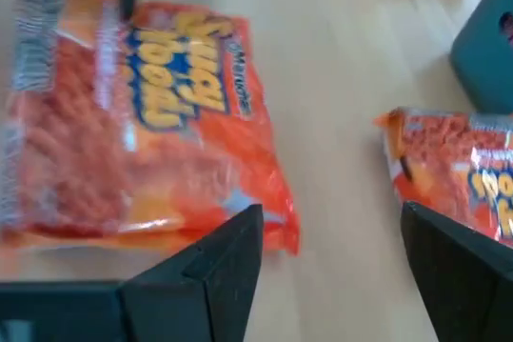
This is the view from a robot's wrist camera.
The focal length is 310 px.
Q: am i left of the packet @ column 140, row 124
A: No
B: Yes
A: A
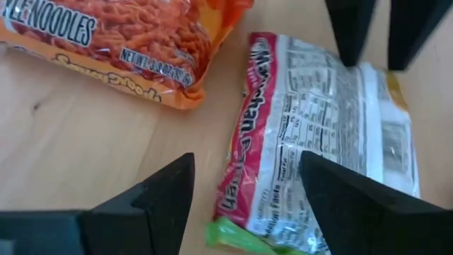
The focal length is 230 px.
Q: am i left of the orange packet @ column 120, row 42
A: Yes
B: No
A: B
